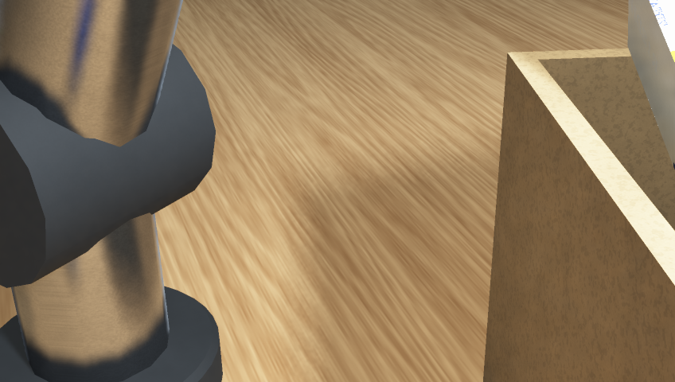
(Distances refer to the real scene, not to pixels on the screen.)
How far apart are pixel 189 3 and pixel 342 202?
2.286 feet

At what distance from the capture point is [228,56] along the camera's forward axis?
3.684 feet

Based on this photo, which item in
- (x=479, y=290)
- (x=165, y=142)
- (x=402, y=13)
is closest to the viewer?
(x=165, y=142)

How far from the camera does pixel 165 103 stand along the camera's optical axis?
46.0 centimetres

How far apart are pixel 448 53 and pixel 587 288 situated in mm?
821

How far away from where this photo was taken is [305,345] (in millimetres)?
585

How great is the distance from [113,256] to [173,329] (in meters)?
0.09

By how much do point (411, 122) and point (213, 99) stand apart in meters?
0.23

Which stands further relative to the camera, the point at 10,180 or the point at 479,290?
the point at 479,290

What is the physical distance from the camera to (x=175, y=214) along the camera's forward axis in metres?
0.75

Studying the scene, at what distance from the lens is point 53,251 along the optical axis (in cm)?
41.9

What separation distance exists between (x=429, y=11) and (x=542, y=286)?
37.60 inches

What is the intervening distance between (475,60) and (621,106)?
670 mm

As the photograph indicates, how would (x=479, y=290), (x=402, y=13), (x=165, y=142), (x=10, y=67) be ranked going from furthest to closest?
(x=402, y=13)
(x=479, y=290)
(x=165, y=142)
(x=10, y=67)

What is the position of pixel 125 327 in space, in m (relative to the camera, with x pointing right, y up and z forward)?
(-0.118, -0.076, 0.490)

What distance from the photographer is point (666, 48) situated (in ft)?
1.06

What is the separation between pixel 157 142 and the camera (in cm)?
45.6

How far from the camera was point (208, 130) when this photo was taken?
48.6 cm

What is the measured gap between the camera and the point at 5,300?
2.094 ft

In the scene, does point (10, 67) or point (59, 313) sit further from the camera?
point (59, 313)

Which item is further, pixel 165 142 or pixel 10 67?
pixel 165 142

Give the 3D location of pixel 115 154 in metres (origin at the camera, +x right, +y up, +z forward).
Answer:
(-0.109, 0.018, 0.434)

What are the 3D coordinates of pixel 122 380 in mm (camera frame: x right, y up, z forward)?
(-122, -107, 501)
